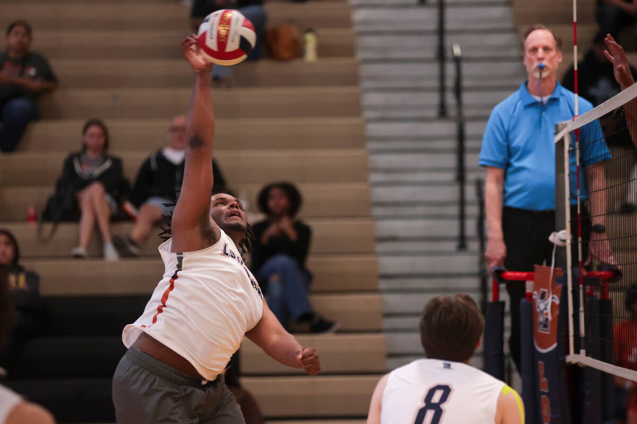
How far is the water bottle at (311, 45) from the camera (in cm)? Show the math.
Opposite edges: (310, 29), (310, 61)
Actual span ≈ 38.8 cm
Apparent span = 61 - 29 = 32 px
Focal length ≈ 1530 px
Distance = focal length * actual span / apparent span = 1530 * 38.8 / 32 = 1855.1 cm
